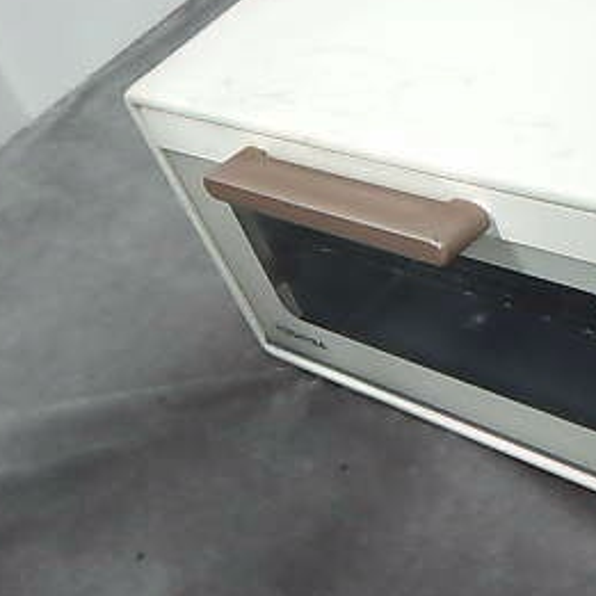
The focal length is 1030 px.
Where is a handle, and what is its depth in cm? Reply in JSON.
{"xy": [400, 222], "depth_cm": 38.5}
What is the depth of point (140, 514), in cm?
57.9
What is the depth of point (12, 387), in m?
0.691
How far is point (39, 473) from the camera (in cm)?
62.4
